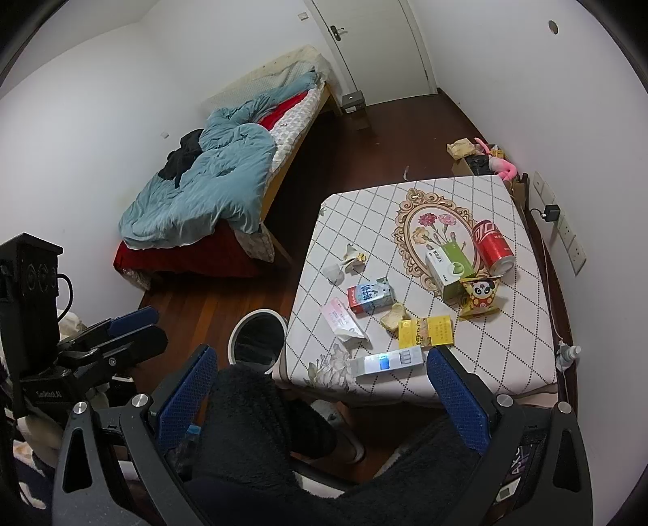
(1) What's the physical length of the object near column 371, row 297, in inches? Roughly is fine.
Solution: 4in
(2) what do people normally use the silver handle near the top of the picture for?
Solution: opening the door
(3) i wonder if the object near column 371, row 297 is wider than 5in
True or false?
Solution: false
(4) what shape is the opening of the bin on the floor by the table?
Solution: it's round.
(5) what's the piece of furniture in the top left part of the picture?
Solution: a bed
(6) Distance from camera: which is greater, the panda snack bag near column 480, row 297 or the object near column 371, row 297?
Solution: the object near column 371, row 297
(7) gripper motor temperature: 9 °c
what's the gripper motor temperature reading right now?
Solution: the gripper motor is at 9 °c.
